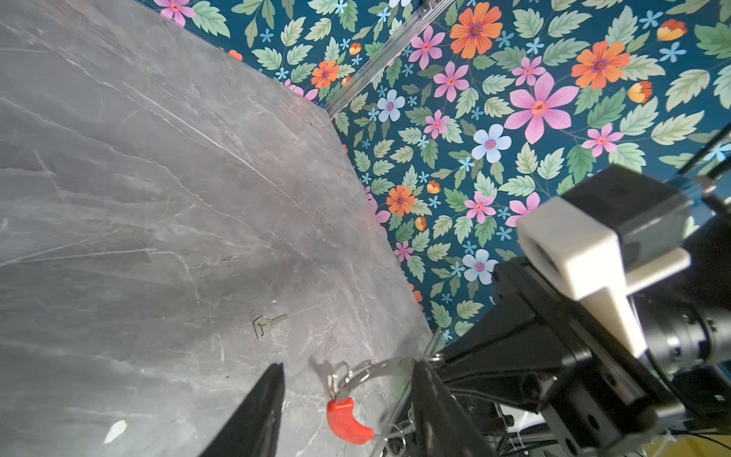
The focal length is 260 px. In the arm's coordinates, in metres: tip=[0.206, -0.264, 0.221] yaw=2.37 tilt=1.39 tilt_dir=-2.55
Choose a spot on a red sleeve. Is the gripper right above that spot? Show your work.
Red sleeve: at (347, 419)
Spot straight below the gripper: (137, 456)
Gap right in the picture ≈ 0.072 m
Gap up in the picture ≈ 0.010 m
Picture right, in the arm's axes = (cos(yaw), sin(yaw)) = (cos(2.37), sin(2.37)) = (-0.717, 0.697)
Picture up, in the arm's axes = (-sin(yaw), cos(yaw)) = (-0.697, -0.717)
Move = gap right * picture right + gap up * picture up = 0.072 * (-0.717, 0.697) + 0.010 * (-0.697, -0.717) = (-0.059, 0.043) m
Goal = tip + move = (0.206, -0.264) + (-0.059, 0.043) = (0.147, -0.221) m
Length of the move = sqrt((-0.059)^2 + 0.043^2) = 0.073 m
Lined up (within 0.02 m)? 0.073 >= 0.02, so no
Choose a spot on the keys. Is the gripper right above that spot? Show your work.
Keys: at (328, 376)
Spot straight below the gripper: (137, 456)
Gap right in the picture ≈ 0.187 m
Gap up in the picture ≈ 0.099 m
Picture right, in the arm's axes = (cos(yaw), sin(yaw)) = (cos(2.37), sin(2.37)) = (-0.717, 0.697)
Picture up, in the arm's axes = (-sin(yaw), cos(yaw)) = (-0.697, -0.717)
Move = gap right * picture right + gap up * picture up = 0.187 * (-0.717, 0.697) + 0.099 * (-0.697, -0.717) = (-0.203, 0.059) m
Goal = tip + move = (0.206, -0.264) + (-0.203, 0.059) = (0.003, -0.205) m
Length of the move = sqrt((-0.203)^2 + 0.059^2) = 0.211 m
Lined up (within 0.02 m)? 0.211 >= 0.02, so no
